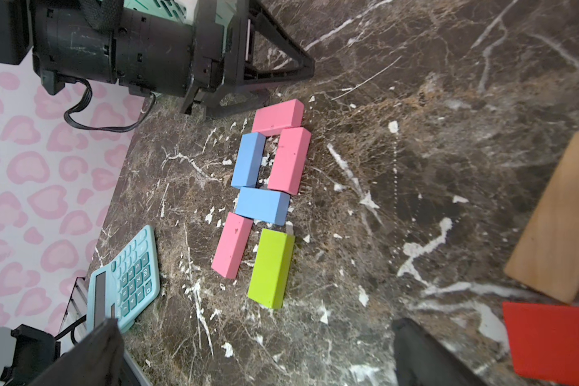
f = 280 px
**Question:** Tell the distance of the fingers tips to the red block at pixel (571,333).
**Answer:** About 139 mm

**Question:** Along the approach direction, how far must the gripper still advance to reach the yellow-green block at pixel (273,258)?
**Answer:** About 129 mm

